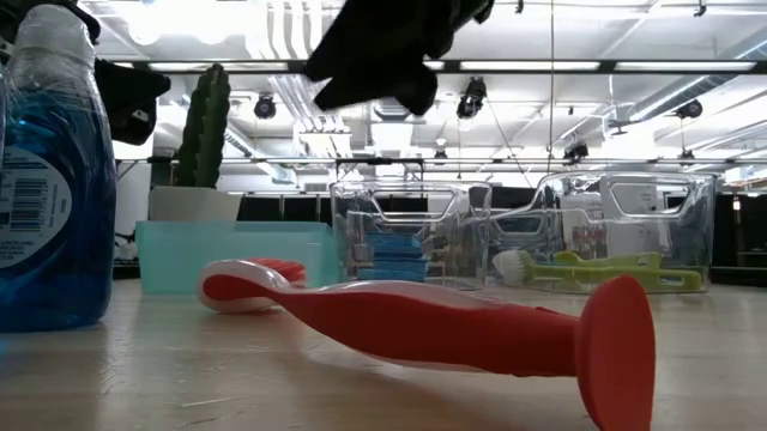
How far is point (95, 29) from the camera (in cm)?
38.8
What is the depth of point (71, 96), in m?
0.331
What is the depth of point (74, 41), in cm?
37.3
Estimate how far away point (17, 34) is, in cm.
34.5
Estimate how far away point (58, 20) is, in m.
0.352
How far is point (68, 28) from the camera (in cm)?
36.4
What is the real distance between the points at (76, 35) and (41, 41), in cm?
4.0
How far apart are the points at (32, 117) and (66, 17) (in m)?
0.097
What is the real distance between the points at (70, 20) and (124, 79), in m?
0.088
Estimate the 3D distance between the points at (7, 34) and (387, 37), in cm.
30.7
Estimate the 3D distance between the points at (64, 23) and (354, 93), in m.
0.297
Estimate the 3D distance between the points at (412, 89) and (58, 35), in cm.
33.2
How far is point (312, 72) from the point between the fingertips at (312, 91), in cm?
2.1
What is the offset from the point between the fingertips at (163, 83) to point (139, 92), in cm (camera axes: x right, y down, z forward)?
-1.7, 1.1, -0.8
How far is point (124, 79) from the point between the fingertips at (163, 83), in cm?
3.1
